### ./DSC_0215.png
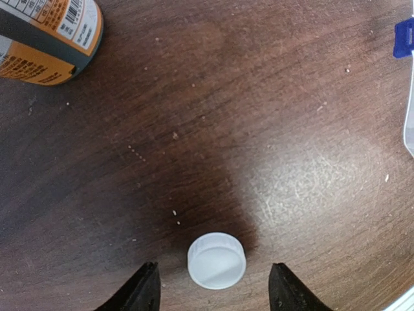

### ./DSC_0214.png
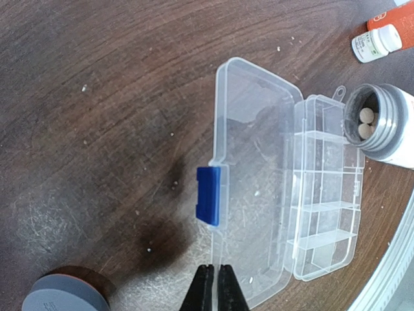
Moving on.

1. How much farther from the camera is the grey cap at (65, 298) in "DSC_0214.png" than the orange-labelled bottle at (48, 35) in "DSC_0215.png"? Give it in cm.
2 centimetres
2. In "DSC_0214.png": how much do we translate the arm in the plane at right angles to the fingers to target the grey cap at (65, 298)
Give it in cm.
Left: 7 centimetres, then down: 1 centimetre
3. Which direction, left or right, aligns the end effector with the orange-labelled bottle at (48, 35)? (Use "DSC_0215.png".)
Left
